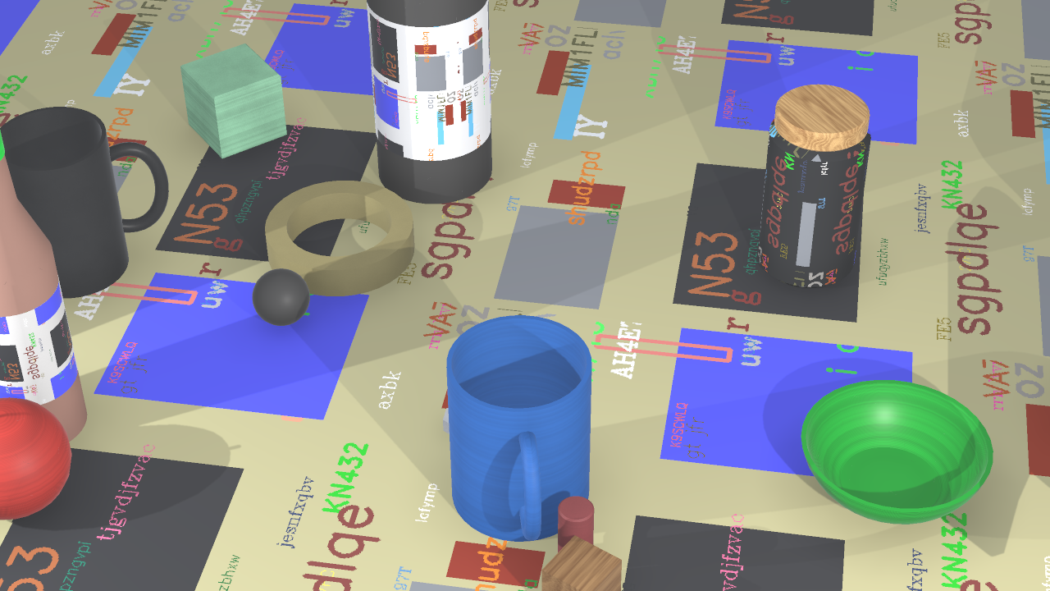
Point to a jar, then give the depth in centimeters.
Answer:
(814, 185), 127.6 centimeters

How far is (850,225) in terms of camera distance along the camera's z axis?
1309mm

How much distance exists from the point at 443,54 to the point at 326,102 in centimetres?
21.7

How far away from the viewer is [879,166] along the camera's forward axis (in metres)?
1.46

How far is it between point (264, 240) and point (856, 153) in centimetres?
43.6

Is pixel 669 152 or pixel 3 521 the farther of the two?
pixel 669 152

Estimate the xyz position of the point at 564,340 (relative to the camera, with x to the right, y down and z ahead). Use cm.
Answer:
(2.4, 2.7, 114.5)

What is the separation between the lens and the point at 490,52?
1.58 metres

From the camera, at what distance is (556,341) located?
1.15 m

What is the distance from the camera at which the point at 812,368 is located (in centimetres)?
127.4

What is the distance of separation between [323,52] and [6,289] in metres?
0.52

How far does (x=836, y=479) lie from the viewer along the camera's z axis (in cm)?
118.3

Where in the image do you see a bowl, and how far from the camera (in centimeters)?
(896, 451), 120.6 centimeters

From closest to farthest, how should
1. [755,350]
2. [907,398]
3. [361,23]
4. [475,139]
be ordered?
[907,398]
[755,350]
[475,139]
[361,23]

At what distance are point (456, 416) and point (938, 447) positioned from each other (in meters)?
0.32

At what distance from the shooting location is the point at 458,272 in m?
1.36

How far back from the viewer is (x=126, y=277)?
1.35 m

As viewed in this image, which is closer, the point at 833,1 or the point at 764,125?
the point at 764,125

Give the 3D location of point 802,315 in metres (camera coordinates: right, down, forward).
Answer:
(0.195, 0.014, 1.317)
